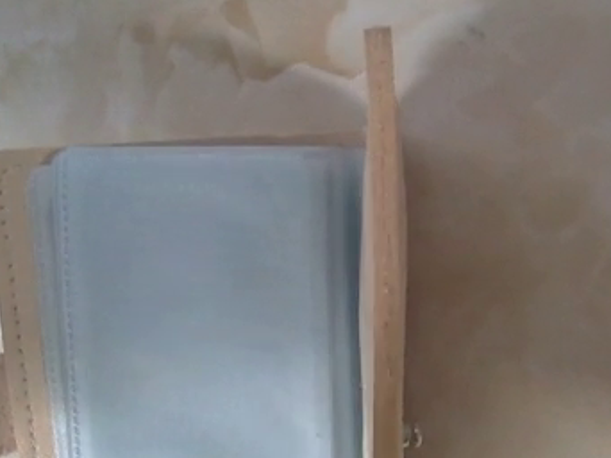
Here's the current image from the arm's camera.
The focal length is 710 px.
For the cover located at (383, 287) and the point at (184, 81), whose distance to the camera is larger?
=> point at (184, 81)
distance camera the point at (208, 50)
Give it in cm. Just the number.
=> 18.8
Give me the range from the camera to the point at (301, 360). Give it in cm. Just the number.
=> 13.5
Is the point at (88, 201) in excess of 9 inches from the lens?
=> No
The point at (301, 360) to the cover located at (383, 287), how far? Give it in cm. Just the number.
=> 4.4
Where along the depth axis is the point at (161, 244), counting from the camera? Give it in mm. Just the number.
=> 143
